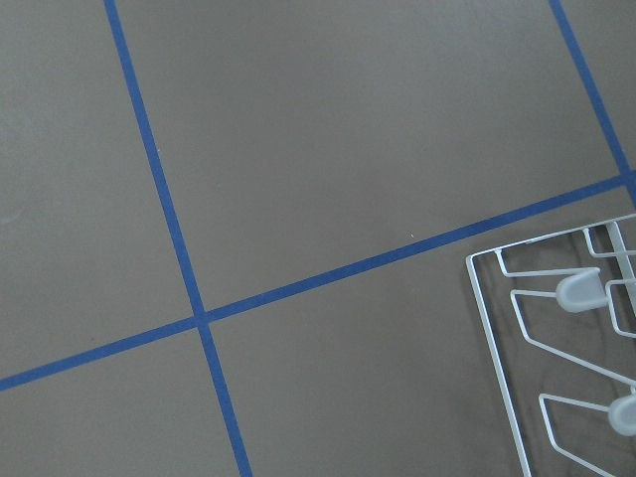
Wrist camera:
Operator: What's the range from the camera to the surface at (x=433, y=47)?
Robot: That's 43.9 centimetres.
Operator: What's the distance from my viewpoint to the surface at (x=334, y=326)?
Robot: It's 41.5 centimetres away.
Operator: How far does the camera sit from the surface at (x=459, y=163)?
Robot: The surface at (x=459, y=163) sits about 42.6 centimetres away.
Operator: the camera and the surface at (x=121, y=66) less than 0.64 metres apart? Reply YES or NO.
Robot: YES
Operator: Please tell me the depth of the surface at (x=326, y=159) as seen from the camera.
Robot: 43.2 centimetres, roughly.
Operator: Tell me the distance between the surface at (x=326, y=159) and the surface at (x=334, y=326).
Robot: Estimated: 15.4 centimetres.
